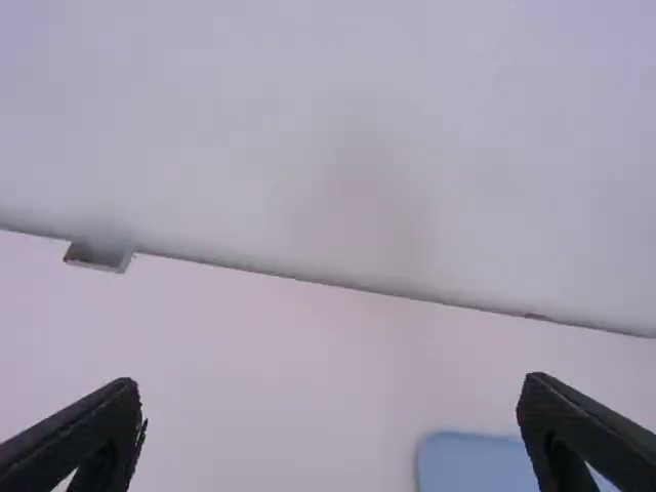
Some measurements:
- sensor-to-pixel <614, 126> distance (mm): 350
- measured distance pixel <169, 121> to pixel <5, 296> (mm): 241
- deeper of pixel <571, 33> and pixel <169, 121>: pixel <169, 121>
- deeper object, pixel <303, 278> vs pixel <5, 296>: pixel <303, 278>
